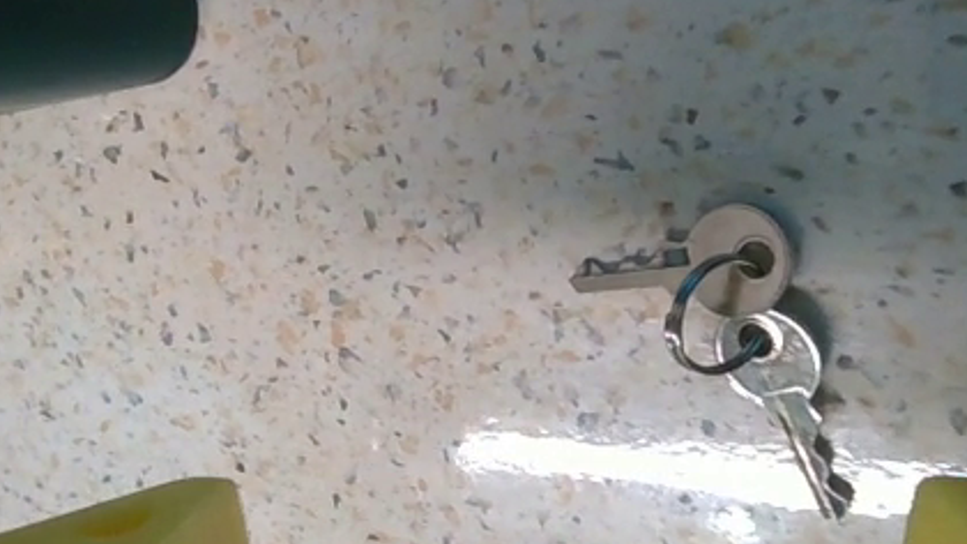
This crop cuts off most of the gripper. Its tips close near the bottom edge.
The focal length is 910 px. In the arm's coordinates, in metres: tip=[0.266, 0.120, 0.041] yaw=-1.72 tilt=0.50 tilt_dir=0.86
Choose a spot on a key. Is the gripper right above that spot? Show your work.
Key: pixel (733, 229)
Spot straight below the gripper: (675, 396)
Error right in the image ~ 0.008 m
Error up in the image ~ 0.025 m
Image right, in the arm's axes = (cos(yaw), sin(yaw)) = (cos(-1.72), sin(-1.72)) = (-0.149, -0.989)
Image up, in the arm's axes = (-sin(yaw), cos(yaw)) = (0.989, -0.149)
Move = error right * image right + error up * image up = 0.008 * (-0.149, -0.989) + 0.025 * (0.989, -0.149) = (0.024, -0.012) m
Goal = tip + move = (0.266, 0.120) + (0.024, -0.012) = (0.290, 0.108) m
Length of the move = sqrt(0.024**2 + (-0.012)**2) = 0.027 m
Lined up (within 0.02 m)? 0.027 >= 0.02, so no
